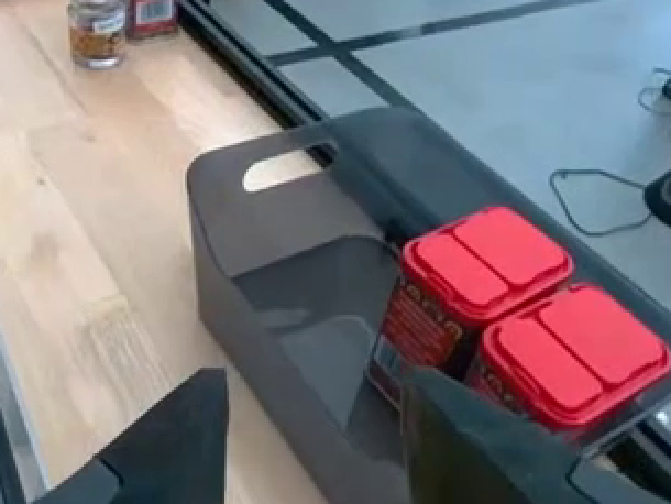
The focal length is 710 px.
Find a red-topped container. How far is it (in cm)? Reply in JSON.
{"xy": [485, 265], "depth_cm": 28.9}
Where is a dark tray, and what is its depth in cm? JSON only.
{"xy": [298, 238], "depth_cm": 40.6}
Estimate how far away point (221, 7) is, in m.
2.553
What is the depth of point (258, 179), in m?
0.383
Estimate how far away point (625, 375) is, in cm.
25.7
